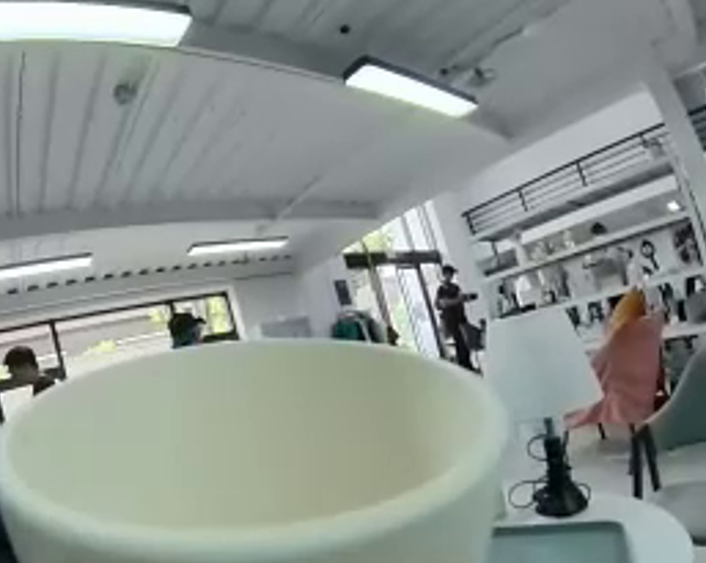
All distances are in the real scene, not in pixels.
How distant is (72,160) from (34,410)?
3.217m

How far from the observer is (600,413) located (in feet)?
7.293

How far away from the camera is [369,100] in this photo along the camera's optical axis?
3.245 meters

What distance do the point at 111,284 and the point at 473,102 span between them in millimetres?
4157

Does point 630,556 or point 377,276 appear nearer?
point 630,556

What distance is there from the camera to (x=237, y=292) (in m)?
5.261

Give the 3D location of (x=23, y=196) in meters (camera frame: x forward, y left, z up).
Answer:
(2.604, 2.389, 0.792)

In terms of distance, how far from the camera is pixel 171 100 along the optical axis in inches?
98.34

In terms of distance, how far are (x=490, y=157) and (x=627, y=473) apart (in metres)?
3.327

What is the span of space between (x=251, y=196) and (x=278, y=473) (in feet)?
13.944

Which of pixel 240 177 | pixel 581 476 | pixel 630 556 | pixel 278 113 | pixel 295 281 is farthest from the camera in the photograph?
pixel 295 281

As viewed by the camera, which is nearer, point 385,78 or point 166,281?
point 385,78

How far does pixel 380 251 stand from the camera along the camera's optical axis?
549.1cm

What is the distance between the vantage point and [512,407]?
0.674m

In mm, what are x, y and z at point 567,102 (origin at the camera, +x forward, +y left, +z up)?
(3887, -1999, 1714)

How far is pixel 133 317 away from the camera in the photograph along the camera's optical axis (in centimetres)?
458.5

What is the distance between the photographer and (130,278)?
15.266 feet
